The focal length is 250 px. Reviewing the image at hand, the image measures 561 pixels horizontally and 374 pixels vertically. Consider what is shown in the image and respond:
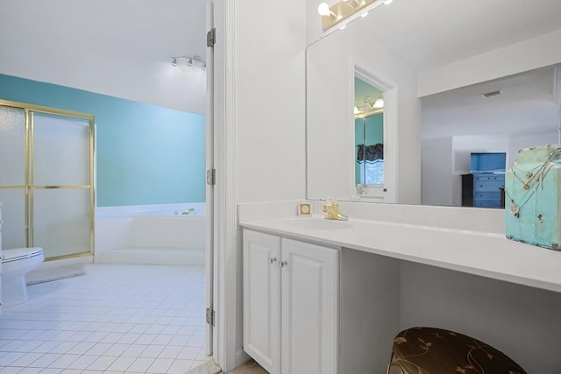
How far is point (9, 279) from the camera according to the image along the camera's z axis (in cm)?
211

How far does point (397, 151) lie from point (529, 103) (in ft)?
1.77

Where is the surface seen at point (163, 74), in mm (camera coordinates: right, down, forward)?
(-1388, -1341, 2992)

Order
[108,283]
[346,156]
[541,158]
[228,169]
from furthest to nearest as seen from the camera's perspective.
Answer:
[108,283], [346,156], [228,169], [541,158]

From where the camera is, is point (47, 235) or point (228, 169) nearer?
point (228, 169)

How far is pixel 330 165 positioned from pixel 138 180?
3470 mm

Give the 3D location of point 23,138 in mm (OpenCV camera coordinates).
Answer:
(-2984, -559, 2926)

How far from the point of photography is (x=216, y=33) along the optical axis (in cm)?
141

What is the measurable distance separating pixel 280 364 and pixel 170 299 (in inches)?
58.4

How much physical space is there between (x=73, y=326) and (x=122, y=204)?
2.34 meters

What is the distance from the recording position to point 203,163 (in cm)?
473

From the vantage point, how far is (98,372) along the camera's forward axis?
4.42ft

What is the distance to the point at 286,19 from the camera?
5.46 feet

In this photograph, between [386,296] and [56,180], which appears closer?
[386,296]

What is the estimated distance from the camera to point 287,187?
166 cm

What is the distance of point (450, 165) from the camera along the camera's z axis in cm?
122

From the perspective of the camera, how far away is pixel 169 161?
4.37m

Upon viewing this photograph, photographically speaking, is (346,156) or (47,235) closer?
(346,156)

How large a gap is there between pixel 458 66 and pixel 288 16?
42.8 inches

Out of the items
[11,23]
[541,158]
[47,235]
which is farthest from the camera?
[47,235]

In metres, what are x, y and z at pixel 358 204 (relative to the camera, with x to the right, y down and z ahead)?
(0.47, 0.11, 1.52)

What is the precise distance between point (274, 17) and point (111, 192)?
3.47m

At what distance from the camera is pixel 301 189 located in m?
1.74
